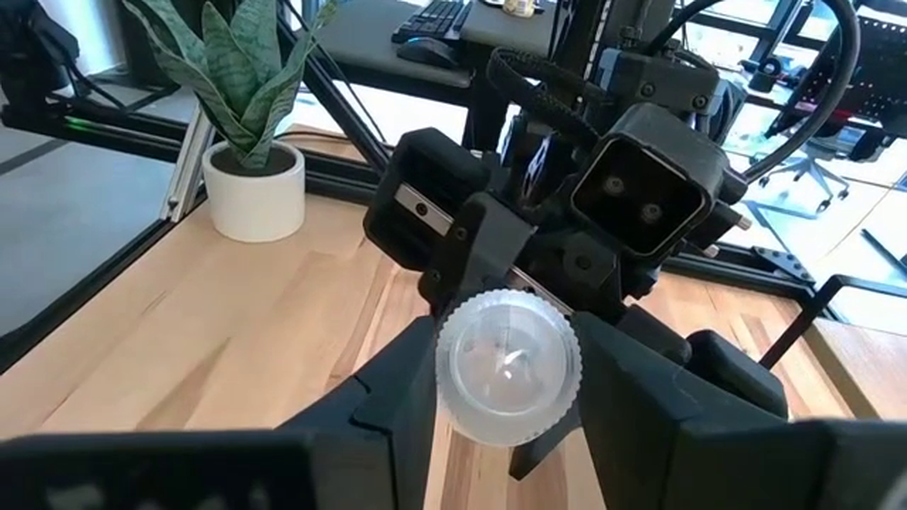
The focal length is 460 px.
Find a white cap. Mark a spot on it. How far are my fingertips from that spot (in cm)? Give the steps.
Where the fingertips would meet: pixel (507, 334), depth ≈ 10.9 cm
White cap: pixel (508, 363), depth ≈ 9.6 cm
Ahead = object depth - fingertip depth = 9.6 - 10.9 = -1.3 cm
Right of the fingertips ≈ -0.1 cm
Down from the fingertips ≈ 0.4 cm
Total distance = sqrt(ahead^2 + right^2 + down^2) = sqrt((-1.3)^2 + (-0.1)^2 + 0.4^2) = 1.4 cm
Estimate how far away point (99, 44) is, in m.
2.565
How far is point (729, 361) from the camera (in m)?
0.179
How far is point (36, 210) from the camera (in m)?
1.629
